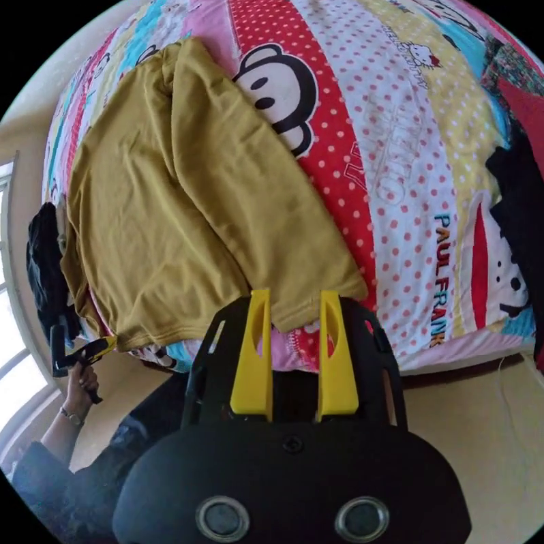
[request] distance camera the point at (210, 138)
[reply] 215 millimeters
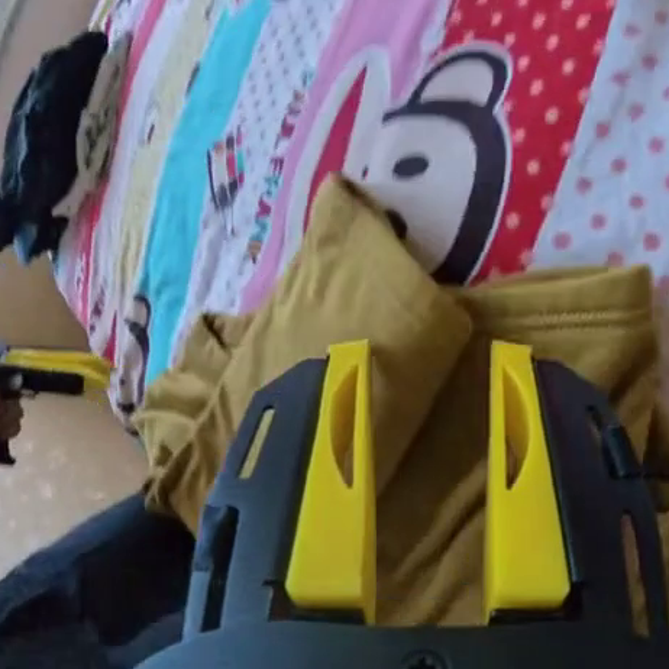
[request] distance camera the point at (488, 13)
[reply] 187 millimeters
